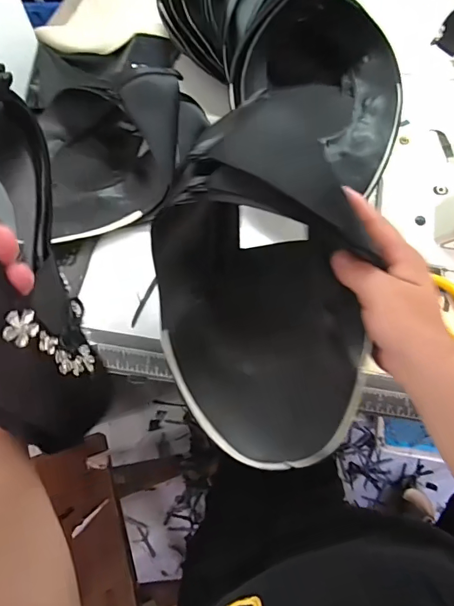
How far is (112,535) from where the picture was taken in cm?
64.9

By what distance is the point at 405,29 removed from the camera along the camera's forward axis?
67.8 centimetres

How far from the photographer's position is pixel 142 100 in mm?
436

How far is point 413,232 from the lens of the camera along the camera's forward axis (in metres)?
0.450

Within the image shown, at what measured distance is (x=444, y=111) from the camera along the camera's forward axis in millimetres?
607

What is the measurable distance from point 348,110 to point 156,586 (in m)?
0.768

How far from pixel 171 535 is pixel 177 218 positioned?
900 millimetres

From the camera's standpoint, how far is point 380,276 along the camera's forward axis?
0.282 metres

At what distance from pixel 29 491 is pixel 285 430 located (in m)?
0.176

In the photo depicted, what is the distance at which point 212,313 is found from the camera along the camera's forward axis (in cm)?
35.7

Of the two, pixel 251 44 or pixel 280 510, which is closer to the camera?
pixel 251 44

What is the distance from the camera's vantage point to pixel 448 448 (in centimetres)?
30.1

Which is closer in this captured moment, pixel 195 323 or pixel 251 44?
pixel 195 323

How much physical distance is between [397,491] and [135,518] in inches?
24.27

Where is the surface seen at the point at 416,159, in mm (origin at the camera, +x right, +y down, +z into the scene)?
(225, -169, 484)

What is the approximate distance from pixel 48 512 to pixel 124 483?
0.470 metres

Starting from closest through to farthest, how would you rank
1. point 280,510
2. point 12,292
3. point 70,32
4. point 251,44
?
1. point 12,292
2. point 251,44
3. point 280,510
4. point 70,32

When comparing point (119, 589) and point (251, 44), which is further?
point (119, 589)

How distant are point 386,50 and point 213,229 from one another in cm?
27.8

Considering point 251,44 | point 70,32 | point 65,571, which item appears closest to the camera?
point 65,571

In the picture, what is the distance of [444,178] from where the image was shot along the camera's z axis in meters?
0.468

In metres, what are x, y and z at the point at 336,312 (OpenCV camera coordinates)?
(0.082, 0.007, 0.312)

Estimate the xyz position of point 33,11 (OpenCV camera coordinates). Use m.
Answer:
(-0.417, -0.632, 0.920)
